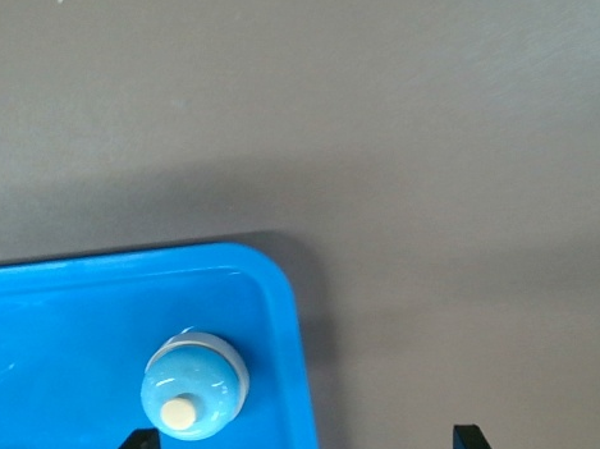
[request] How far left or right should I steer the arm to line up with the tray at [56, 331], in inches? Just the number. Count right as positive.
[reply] -6.7
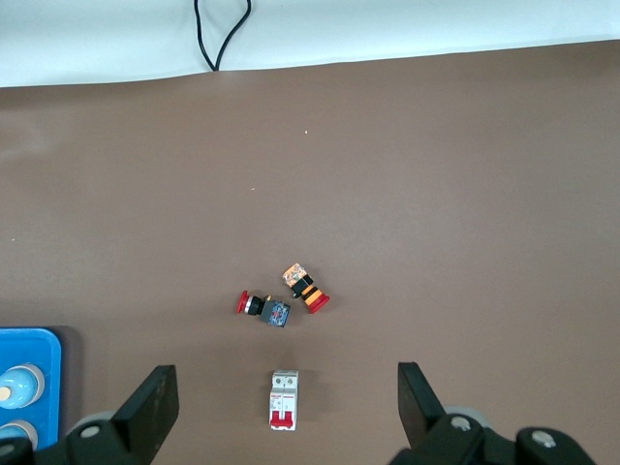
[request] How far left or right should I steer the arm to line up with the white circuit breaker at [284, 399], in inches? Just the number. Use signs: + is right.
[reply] -1.0
